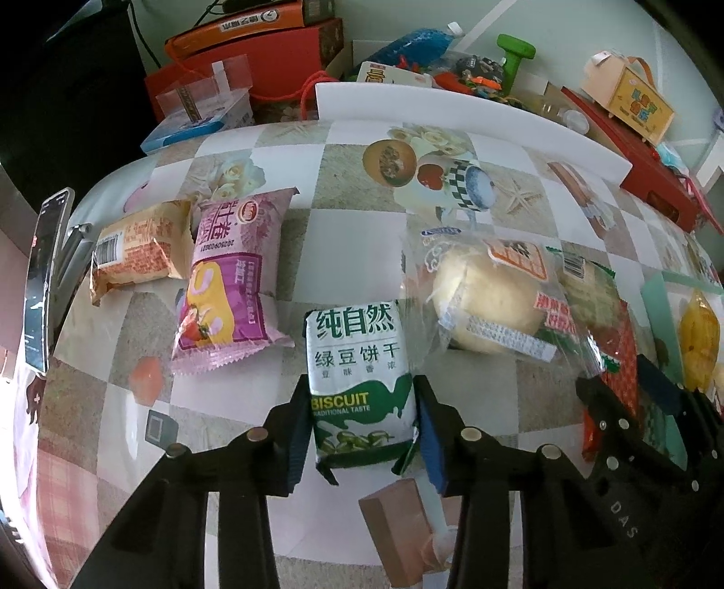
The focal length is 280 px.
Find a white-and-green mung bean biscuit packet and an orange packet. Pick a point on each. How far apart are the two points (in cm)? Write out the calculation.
White-and-green mung bean biscuit packet: pixel (358, 352), depth ≈ 10.8 cm
Orange packet: pixel (136, 250), depth ≈ 11.9 cm
Offset across the image ≈ 13.8 cm
Depth offset = 11.9 - 10.8 = 1.1 cm
Total distance = sqrt(offset across the image^2 + depth offset^2) = sqrt(13.8^2 + 1.1^2) = 13.8 cm
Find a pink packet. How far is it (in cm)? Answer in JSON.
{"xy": [230, 281], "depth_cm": 11.0}
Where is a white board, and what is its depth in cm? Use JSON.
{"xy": [452, 113], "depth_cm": 21.3}
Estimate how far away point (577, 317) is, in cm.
11.5
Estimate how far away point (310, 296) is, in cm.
14.6
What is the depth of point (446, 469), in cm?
6.4
